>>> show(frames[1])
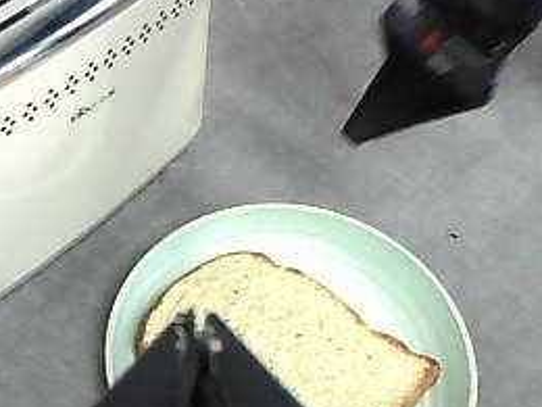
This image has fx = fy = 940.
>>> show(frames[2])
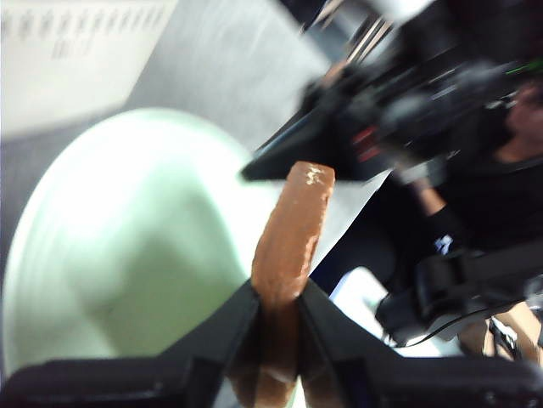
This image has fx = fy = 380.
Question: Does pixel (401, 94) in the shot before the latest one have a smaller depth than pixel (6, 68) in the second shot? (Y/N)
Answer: N

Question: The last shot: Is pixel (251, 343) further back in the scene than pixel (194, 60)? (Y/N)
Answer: N

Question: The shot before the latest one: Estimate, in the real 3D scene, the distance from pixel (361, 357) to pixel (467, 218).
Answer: about 5.5 inches

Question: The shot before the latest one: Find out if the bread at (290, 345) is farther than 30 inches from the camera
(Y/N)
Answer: N

